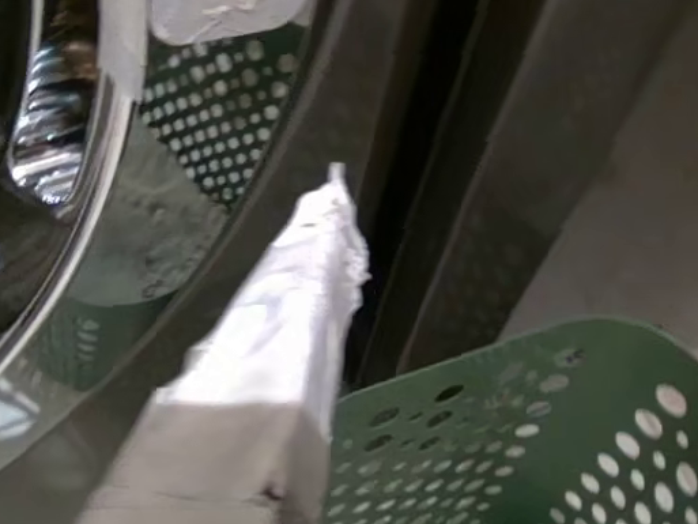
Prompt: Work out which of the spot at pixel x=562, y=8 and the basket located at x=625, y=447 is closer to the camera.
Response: The spot at pixel x=562, y=8 is the nearer one.

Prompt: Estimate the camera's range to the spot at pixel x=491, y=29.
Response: Close to 31.9 cm.

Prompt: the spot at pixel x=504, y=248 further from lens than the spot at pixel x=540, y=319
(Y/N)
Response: N

